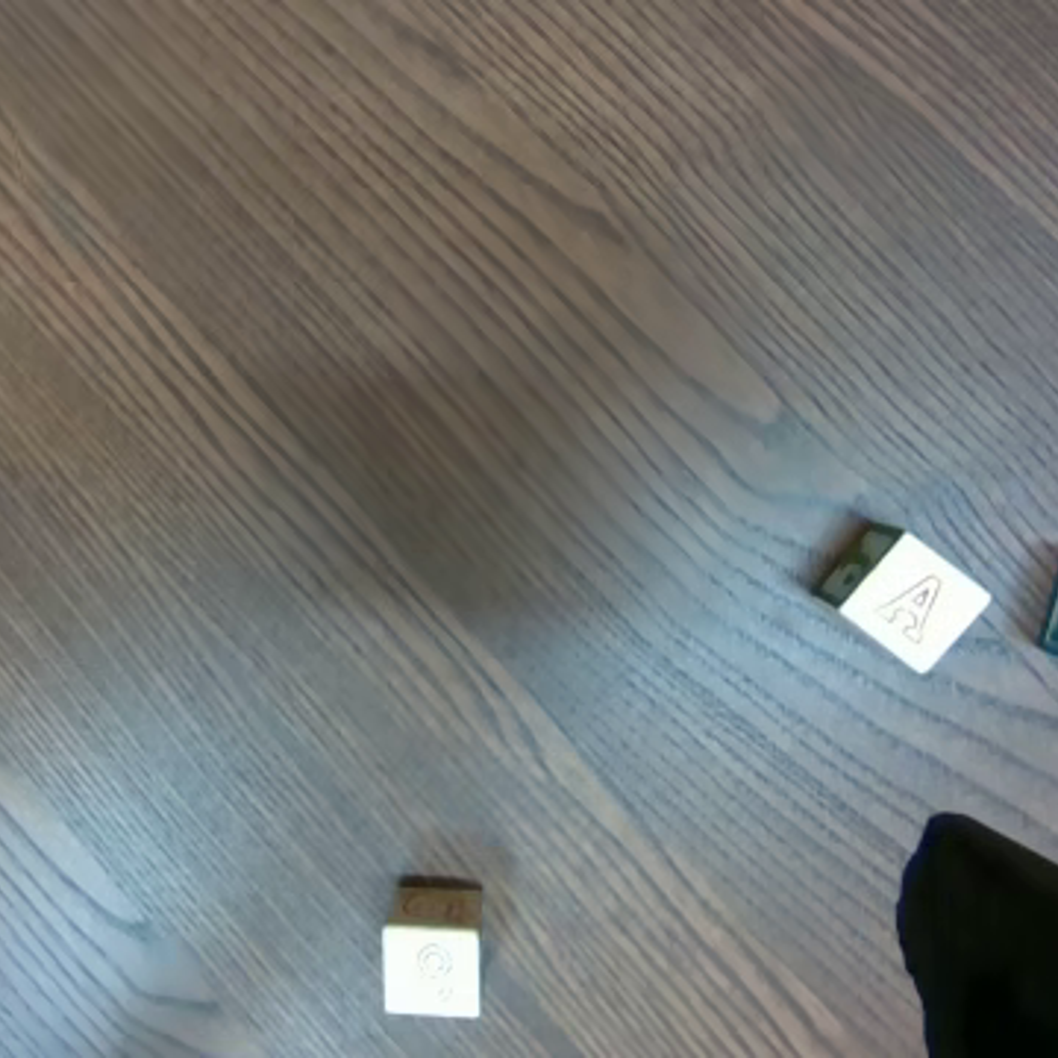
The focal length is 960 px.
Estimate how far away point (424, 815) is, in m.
0.327
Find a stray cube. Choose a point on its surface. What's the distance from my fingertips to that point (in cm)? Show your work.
Where the fingertips would meet: at (382, 868), depth ~ 9.5 cm
Stray cube: at (430, 936), depth ~ 30.1 cm
Ahead = object depth - fingertip depth = 30.1 - 9.5 = 20.6 cm
Right of the fingertips ~ 1.3 cm
Down from the fingertips ~ 9.4 cm
Straight-line distance = sqrt(ahead**2 + right**2 + down**2) = sqrt(20.6**2 + 1.3**2 + 9.4**2) = 22.7 cm
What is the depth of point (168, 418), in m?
0.328
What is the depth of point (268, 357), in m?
0.321
